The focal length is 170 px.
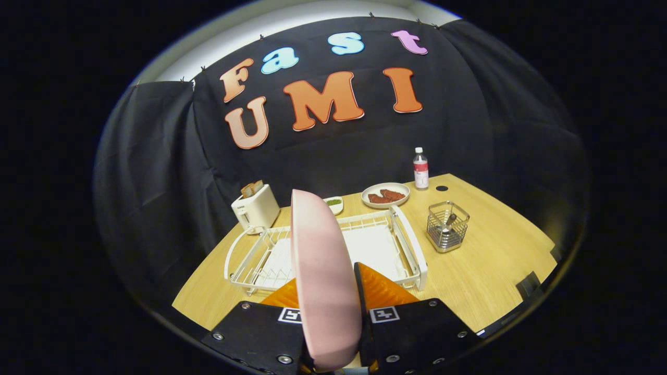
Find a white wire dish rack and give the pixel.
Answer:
(411, 245)

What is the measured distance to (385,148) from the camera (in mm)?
762

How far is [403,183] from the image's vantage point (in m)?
0.826

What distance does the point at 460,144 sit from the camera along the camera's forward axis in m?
0.695

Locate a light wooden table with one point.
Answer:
(490, 271)

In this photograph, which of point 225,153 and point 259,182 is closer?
point 259,182

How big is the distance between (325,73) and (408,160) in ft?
2.106

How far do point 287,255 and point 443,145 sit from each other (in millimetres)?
887

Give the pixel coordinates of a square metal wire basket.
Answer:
(447, 226)

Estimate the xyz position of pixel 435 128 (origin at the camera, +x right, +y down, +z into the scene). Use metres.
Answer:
(0.488, -0.379, 0.692)

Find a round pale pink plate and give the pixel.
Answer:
(322, 276)

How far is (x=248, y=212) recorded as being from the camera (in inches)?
21.77

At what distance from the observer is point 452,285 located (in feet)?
0.751

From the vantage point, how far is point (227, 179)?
2.790 ft

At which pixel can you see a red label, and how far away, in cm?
[420,169], 61.7 cm

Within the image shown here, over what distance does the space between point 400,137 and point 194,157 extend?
1.124 metres

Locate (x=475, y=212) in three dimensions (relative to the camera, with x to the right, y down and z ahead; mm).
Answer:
(448, 69, 418)

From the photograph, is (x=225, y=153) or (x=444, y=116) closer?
(x=444, y=116)

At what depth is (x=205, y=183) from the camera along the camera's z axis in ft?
2.494

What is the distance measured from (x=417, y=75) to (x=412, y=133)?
1.242 feet

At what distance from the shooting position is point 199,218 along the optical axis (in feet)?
2.340
